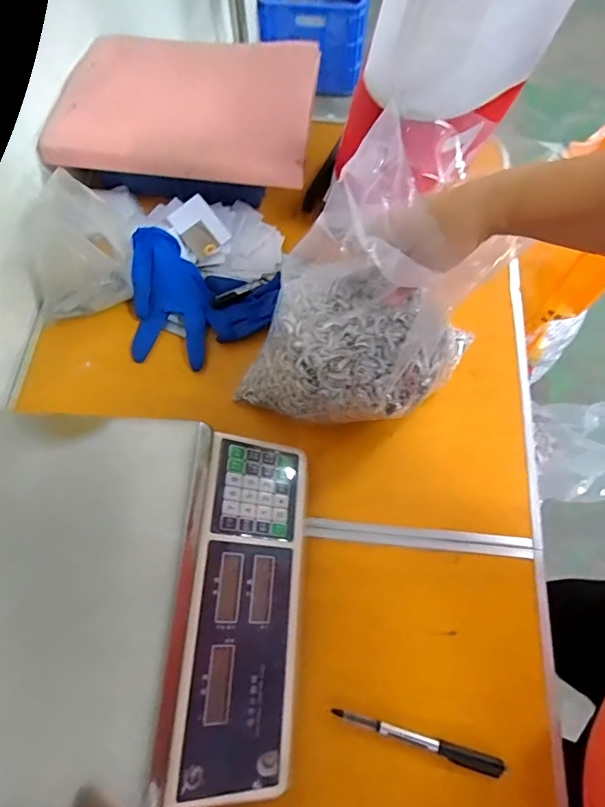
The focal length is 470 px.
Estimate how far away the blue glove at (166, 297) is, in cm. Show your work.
Opposite edges: (142, 226), (142, 362)
Physical span ≈ 16.6 cm
Span in the image = 362 - 226 = 136 px
Distance = focal length · physical span / span in the image = 470 · 16.6 / 136 = 57.4 cm
